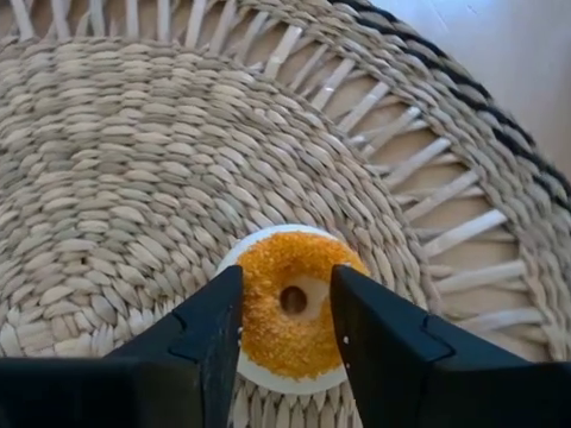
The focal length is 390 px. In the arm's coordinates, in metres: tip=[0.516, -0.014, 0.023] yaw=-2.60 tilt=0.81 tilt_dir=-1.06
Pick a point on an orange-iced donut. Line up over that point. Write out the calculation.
Orange-iced donut: at (289, 262)
Going straight down, the gripper lands at: (286, 294)
Error right in the image ≈ 0.001 m
Error up in the image ≈ 0.010 m
Image right, in the arm's axes = (cos(yaw), sin(yaw)) = (cos(-2.60), sin(-2.60)) = (-0.857, -0.516)
Image up, in the arm's axes = (-sin(yaw), cos(yaw)) = (0.516, -0.857)
Move = error right * image right + error up * image up = 0.001 * (-0.857, -0.516) + 0.010 * (0.516, -0.857) = (0.004, -0.009) m
Goal = tip + move = (0.516, -0.014) + (0.004, -0.009) = (0.520, -0.023) m
Length of the move = sqrt(0.004^2 + (-0.009)^2) = 0.010 m
Lined up to begin with (within 0.02 m)? 0.010 < 0.02, so yes
